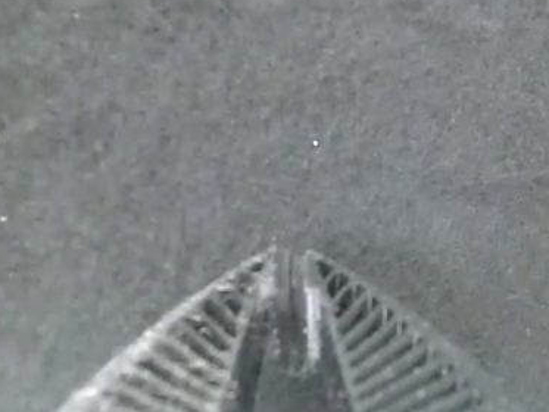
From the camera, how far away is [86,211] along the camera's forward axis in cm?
13.3

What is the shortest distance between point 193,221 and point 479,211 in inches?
2.36

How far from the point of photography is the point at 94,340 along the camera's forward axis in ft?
0.430

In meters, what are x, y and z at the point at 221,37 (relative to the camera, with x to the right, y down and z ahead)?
(-0.011, -0.034, 0.136)

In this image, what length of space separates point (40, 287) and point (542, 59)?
0.114 meters

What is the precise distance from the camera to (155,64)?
135 mm

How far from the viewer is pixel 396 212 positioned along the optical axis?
138 mm

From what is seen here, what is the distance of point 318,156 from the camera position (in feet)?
0.449

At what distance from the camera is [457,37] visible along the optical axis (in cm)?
14.1

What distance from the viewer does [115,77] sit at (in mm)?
134

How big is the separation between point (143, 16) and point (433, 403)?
0.093 metres

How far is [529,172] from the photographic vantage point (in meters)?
0.141

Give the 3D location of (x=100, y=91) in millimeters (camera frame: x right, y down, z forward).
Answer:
(-34, -22, 134)

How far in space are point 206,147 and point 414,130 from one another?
0.142 feet

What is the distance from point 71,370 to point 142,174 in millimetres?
39

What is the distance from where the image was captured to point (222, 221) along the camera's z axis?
0.440ft

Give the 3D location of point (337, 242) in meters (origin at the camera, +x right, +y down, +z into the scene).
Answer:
(0.013, 0.007, 0.137)

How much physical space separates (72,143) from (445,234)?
0.252 ft
